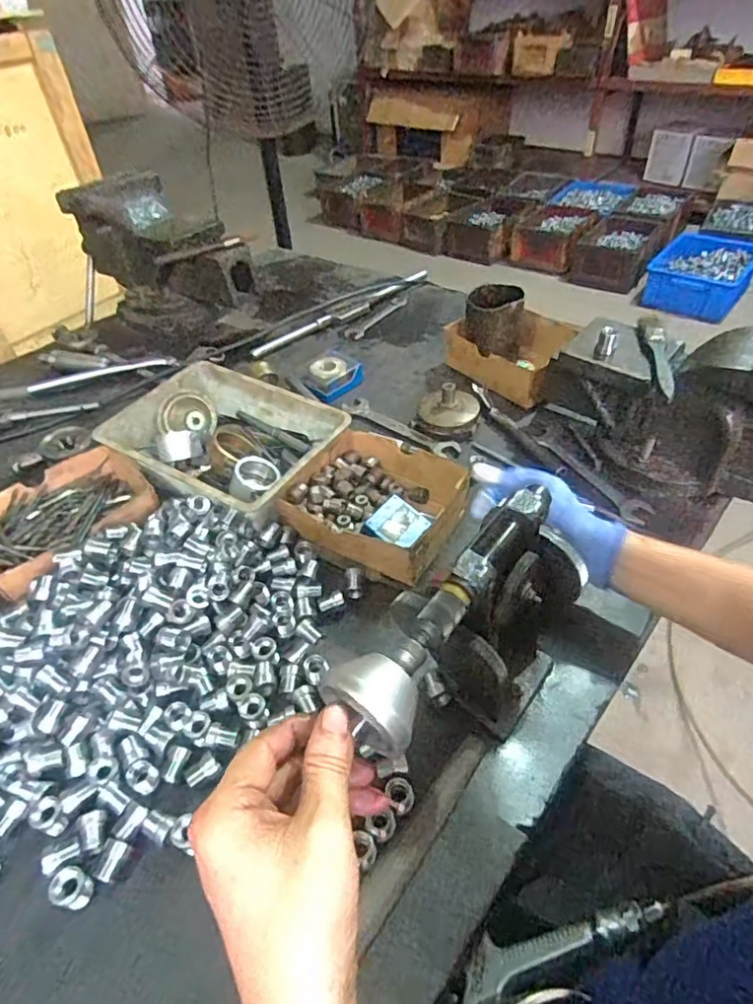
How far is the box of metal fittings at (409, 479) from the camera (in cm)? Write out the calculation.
Endpoints: (295, 474), (449, 540)
Physical size ~ 17.6 cm
Size in the image = sqrt((449 - 295)**2 + (540 - 474)**2) = 168 px
Focal length ~ 560 px
Depth = focal length * physical size / size in the image = 560 * 17.6 / 168 = 58.7 cm
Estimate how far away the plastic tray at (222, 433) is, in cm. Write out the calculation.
Endpoints: (92, 433), (350, 417)
Physical size ~ 29.6 cm
Size in the image = sqrt((350 - 92)**2 + (433 - 417)**2) = 258 px
Depth = focal length * physical size / size in the image = 560 * 29.6 / 258 = 64.2 cm
